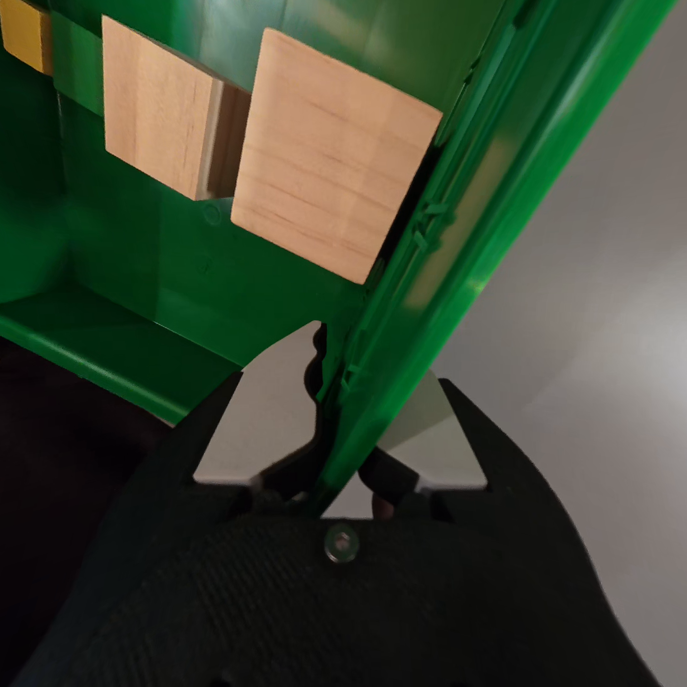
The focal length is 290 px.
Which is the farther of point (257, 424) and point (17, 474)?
point (17, 474)

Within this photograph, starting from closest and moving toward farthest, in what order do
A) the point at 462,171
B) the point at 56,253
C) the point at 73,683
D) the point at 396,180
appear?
1. the point at 73,683
2. the point at 462,171
3. the point at 396,180
4. the point at 56,253

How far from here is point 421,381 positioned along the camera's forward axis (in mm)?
94

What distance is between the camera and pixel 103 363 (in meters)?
0.165

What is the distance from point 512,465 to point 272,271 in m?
0.141

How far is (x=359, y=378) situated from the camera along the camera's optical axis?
8.4 cm

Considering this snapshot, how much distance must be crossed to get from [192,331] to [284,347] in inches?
4.60

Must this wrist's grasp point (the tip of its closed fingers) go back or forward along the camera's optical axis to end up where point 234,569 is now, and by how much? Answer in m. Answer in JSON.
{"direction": "back", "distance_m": 0.099}

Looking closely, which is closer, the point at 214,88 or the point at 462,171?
the point at 462,171

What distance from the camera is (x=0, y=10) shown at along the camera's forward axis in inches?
4.65

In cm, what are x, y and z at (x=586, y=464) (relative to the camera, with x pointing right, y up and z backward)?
(14.3, -7.1, -17.0)

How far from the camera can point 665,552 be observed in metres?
0.183

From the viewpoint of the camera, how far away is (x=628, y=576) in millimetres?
201

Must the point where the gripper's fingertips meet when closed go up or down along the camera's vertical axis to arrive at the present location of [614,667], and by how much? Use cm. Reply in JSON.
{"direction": "down", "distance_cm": 5.3}

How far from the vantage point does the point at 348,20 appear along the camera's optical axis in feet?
0.354

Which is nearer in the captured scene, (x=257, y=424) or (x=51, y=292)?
(x=257, y=424)

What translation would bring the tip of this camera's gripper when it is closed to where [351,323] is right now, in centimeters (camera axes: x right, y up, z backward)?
(0.5, 0.4, -1.4)

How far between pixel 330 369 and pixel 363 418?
0.368 ft

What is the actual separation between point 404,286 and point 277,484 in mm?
59

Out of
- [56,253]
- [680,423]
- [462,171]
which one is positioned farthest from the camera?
[56,253]

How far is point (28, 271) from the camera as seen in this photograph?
170 mm

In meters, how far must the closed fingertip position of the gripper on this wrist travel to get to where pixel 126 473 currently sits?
0.327

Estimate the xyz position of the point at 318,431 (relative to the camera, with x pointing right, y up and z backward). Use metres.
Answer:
(-0.006, -0.023, -0.076)

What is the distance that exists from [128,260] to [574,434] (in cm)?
28.6

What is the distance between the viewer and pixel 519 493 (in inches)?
2.47

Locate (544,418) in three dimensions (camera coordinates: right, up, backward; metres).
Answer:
(0.114, -0.042, -0.164)

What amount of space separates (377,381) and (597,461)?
0.592 feet
